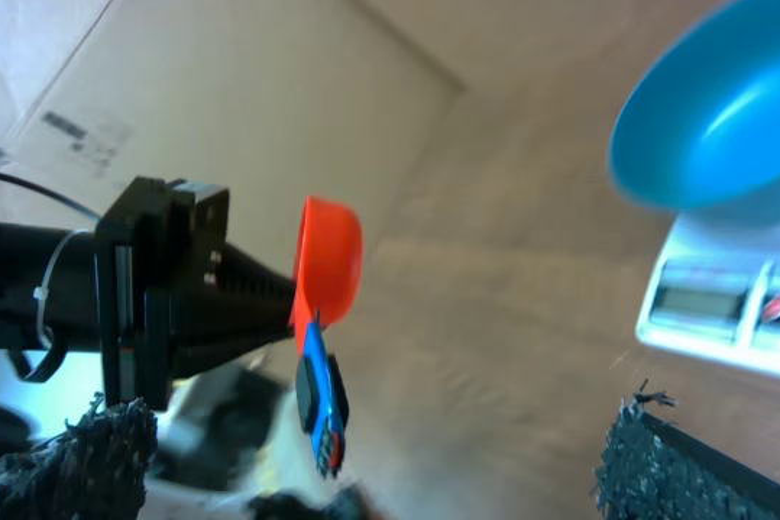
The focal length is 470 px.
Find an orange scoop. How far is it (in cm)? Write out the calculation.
Pixel: (323, 267)
Edge pixels: (294, 274), (358, 281)
Size in the image = sqrt((358 - 294)^2 + (281 - 274)^2) = 64 px
Actual size ≈ 2.9 cm
Depth = focal length * actual size / size in the image = 470 * 2.9 / 64 = 21.3 cm
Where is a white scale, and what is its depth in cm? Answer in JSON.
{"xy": [747, 302], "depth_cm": 29.6}
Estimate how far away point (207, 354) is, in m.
0.211
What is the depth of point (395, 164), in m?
1.048
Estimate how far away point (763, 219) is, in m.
0.275
